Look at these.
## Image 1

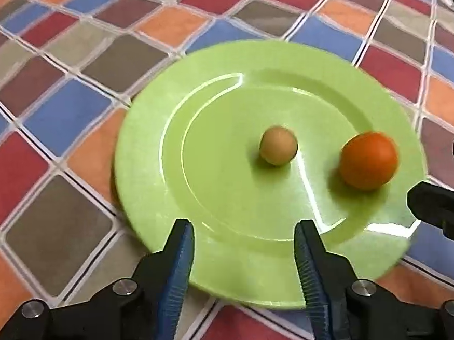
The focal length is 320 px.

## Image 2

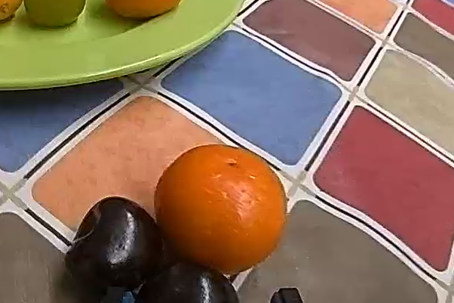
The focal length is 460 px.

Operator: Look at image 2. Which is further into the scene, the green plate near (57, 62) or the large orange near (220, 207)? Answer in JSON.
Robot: {"estimate": "green plate"}
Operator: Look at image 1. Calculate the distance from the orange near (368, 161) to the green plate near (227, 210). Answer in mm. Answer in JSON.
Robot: {"estimate_mm": 94}
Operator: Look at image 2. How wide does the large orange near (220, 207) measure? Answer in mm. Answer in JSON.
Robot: {"estimate_mm": 39}
